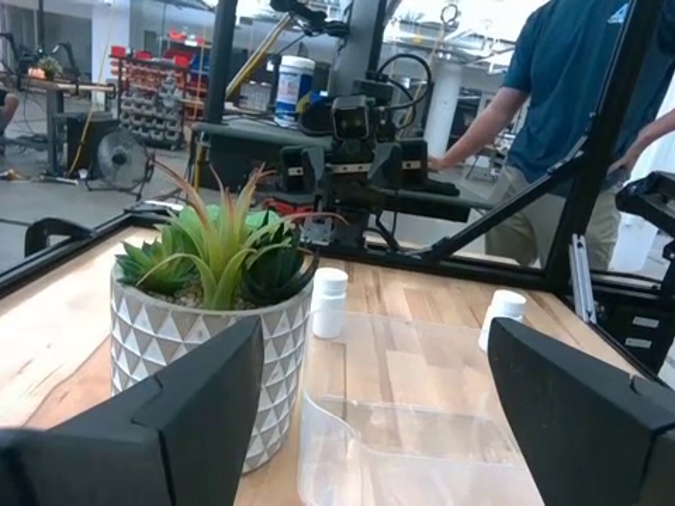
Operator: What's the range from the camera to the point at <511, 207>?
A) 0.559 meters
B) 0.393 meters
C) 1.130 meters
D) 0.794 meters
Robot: D) 0.794 meters
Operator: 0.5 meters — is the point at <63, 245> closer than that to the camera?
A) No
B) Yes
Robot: A) No
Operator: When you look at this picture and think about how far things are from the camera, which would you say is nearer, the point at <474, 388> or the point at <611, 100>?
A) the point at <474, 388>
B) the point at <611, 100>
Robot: A) the point at <474, 388>
